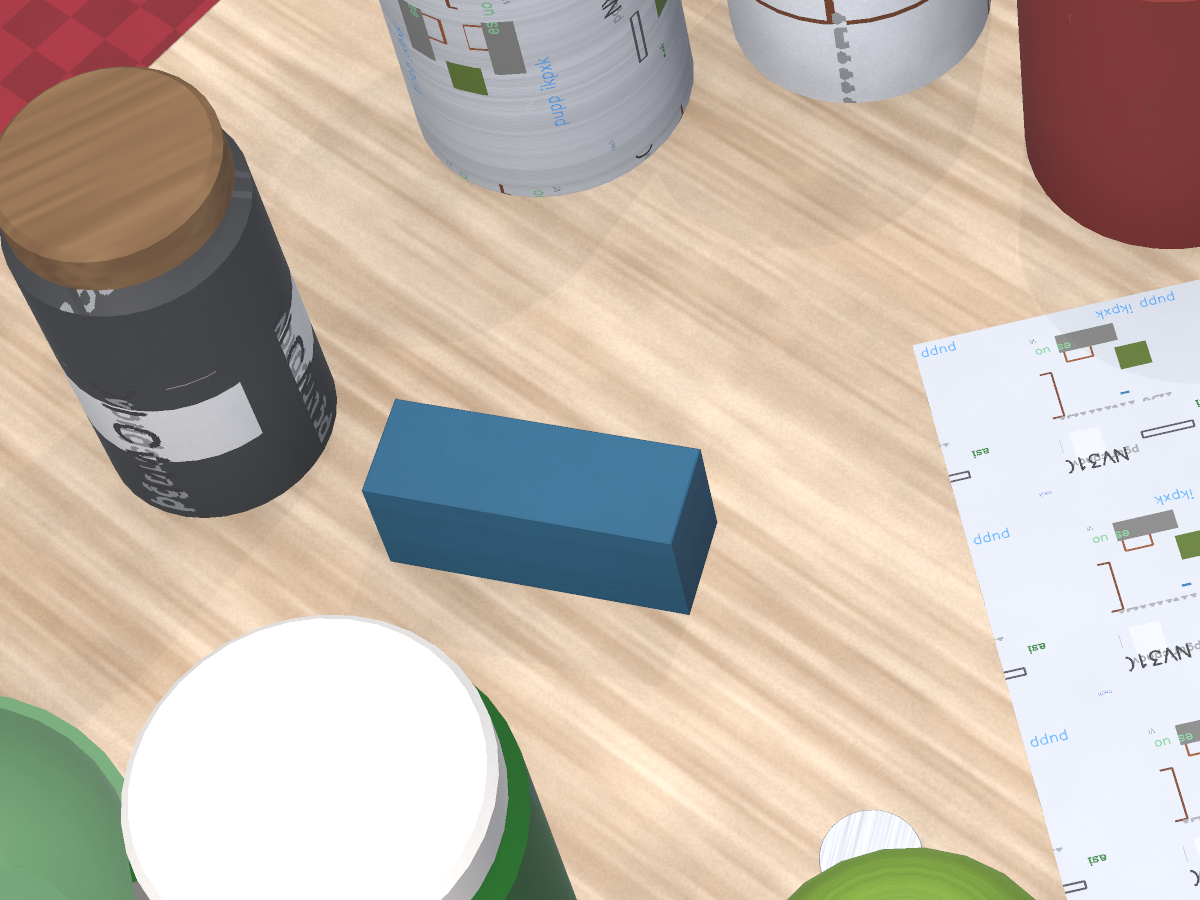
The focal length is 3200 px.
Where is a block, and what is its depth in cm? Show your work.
Pixel: (542, 505)
Opposite edges: (368, 473), (712, 535)
Span in pixels = √((712 − 368)² + (535 − 473)²) = 350 px
Real span ≈ 8.5 cm
Distance = focal length × real span ÷ span in pixels = 3200 × 8.5 ÷ 350 = 77.7 cm
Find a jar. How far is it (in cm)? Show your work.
Pixel: (163, 291)
Opposite edges: (47, 338), (279, 246)
Span in pixels = √((279 − 47)² + (338 − 246)²) = 250 px
Real span ≈ 5.9 cm
Distance = focal length × real span ÷ span in pixels = 3200 × 5.9 ÷ 250 = 75.5 cm
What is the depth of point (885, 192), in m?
0.84
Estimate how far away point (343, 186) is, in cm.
86.3
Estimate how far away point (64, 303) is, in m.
0.73
